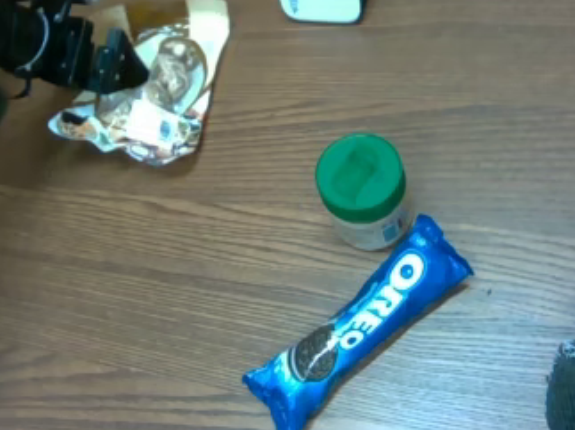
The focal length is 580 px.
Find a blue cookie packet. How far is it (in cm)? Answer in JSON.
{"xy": [422, 270], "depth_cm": 42.5}
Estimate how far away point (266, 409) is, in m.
0.444
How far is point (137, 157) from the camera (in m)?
0.590
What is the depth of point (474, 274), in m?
0.449
